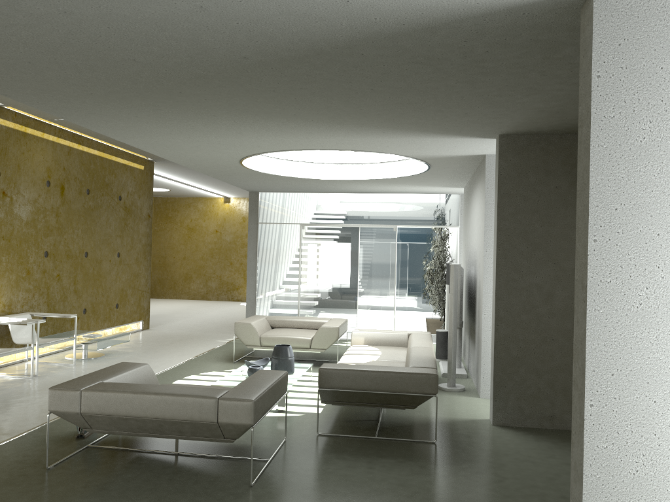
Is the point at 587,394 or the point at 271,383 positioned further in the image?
the point at 271,383

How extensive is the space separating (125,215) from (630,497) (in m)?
9.54

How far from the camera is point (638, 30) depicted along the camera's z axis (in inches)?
96.5

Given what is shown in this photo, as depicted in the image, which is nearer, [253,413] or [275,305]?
[253,413]

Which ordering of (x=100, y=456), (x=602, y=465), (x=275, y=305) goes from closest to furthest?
(x=602, y=465), (x=100, y=456), (x=275, y=305)

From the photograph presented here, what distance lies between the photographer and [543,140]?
17.5 feet

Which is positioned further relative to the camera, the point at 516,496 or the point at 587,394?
the point at 516,496

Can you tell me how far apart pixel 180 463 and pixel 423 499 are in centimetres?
177

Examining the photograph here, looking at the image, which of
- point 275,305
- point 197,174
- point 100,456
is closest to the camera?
point 100,456

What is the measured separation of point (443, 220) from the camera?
1041cm

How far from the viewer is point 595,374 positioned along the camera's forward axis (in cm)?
246

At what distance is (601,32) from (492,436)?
362 centimetres

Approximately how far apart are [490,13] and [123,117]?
138 inches

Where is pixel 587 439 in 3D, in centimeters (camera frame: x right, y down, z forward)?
(107, 80, 246)

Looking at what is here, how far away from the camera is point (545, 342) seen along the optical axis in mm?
5319

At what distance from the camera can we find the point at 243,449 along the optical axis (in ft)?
14.9

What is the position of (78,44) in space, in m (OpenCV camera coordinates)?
(-1.46, -1.18, 3.30)

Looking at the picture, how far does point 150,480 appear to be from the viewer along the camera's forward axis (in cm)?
389

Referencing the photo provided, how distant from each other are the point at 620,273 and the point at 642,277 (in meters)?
0.09

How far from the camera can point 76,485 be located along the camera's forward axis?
12.4 feet

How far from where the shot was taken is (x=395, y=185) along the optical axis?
31.1 ft

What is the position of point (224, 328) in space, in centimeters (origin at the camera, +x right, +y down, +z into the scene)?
(-225, 157, 1177)

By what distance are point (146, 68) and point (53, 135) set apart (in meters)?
5.43
